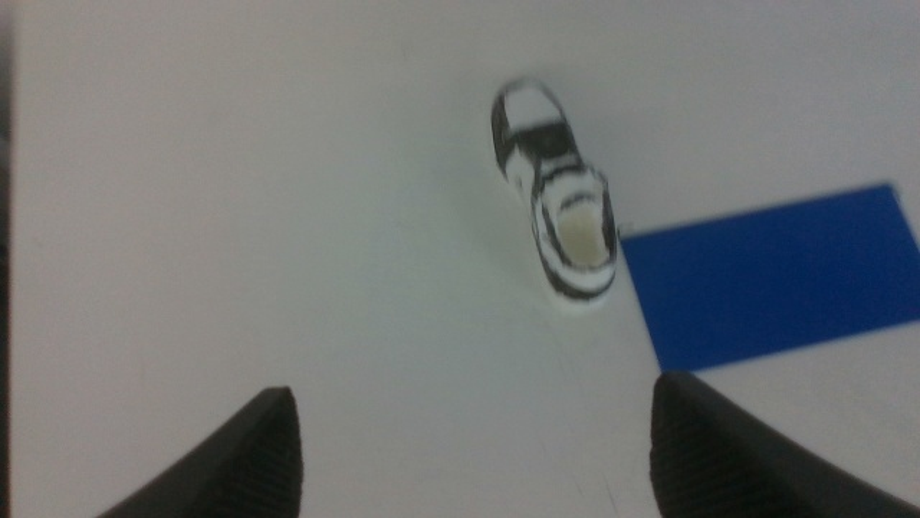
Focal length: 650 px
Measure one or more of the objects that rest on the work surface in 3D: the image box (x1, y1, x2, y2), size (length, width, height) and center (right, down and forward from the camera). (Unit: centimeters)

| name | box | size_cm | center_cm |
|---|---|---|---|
| black and white shoe | [492, 79, 617, 305] | [16.2, 4.6, 7.4] | [5.6, -4.7, 41.1] |

